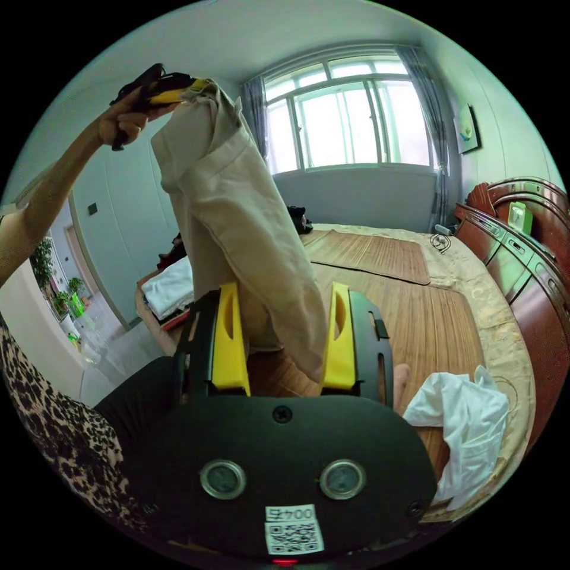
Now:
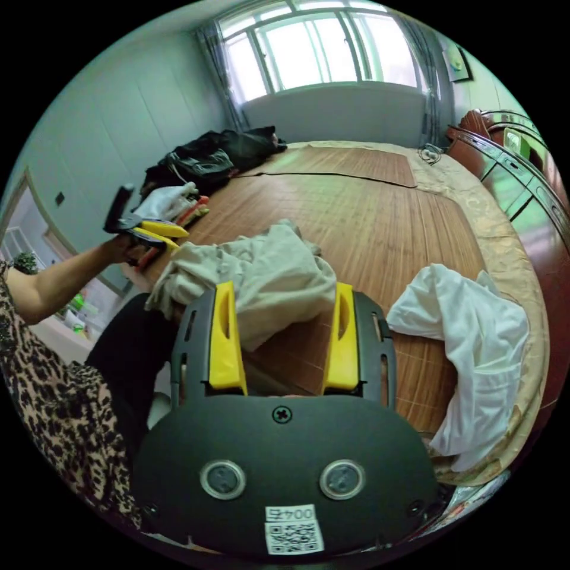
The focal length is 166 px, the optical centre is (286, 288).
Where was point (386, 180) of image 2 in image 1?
[404, 277]
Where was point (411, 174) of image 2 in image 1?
[425, 268]
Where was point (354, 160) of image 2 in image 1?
[375, 252]
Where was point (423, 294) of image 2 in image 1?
[431, 395]
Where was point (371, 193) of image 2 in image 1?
[392, 295]
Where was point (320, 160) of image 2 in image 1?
[344, 250]
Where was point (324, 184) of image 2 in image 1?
[351, 282]
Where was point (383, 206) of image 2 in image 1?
[402, 309]
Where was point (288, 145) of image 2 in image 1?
[314, 226]
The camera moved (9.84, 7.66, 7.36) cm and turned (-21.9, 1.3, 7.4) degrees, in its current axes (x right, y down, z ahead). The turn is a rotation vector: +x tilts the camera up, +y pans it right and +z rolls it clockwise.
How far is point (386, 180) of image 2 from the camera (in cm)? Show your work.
Match in image 1: (404, 277)
Lens distortion: too large to triangulate
Depth by eye ≈ 50.8 cm
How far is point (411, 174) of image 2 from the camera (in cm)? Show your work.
Match in image 1: (425, 268)
Lens distortion: too large to triangulate
Depth by eye ≈ 52.3 cm
